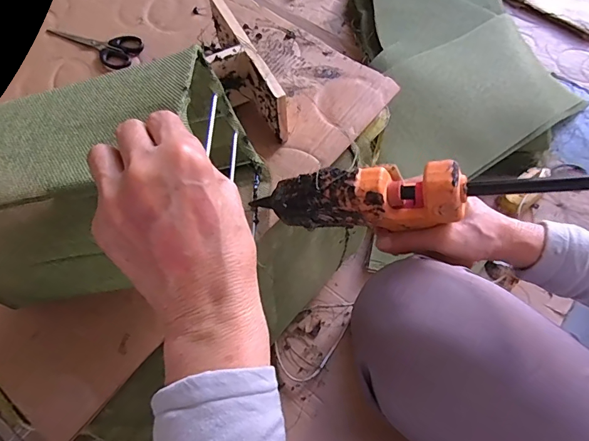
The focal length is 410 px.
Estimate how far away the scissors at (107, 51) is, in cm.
59.7
